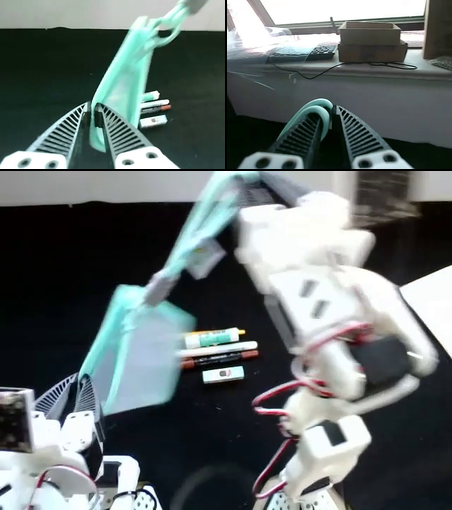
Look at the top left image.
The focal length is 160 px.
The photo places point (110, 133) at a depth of 99 mm.
